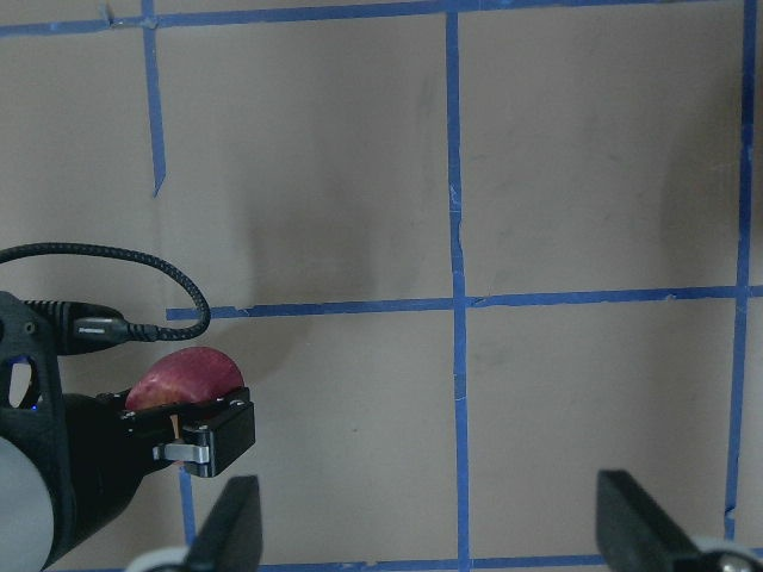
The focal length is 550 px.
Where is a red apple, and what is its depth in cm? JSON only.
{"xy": [194, 374], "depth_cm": 37.1}
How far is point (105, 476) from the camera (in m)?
0.28
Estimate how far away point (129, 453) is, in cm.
29.2
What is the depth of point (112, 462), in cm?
28.1
